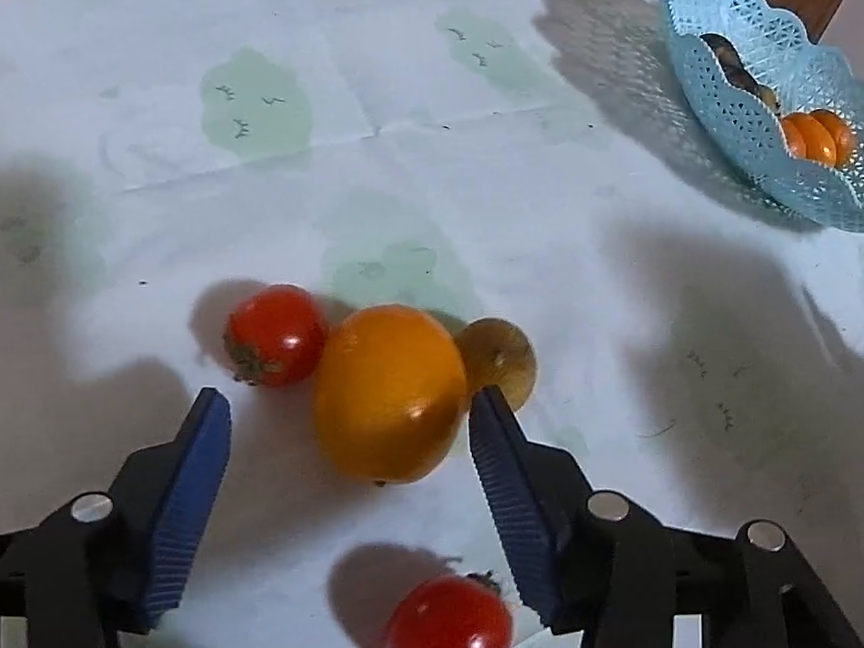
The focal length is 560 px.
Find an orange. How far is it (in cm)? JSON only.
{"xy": [388, 375], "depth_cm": 12.0}
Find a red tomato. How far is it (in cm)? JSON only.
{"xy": [448, 633], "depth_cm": 9.8}
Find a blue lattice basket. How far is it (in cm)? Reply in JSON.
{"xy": [788, 64], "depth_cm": 29.0}
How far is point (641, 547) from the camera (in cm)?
6.3
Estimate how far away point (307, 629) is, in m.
0.113
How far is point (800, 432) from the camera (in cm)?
15.9
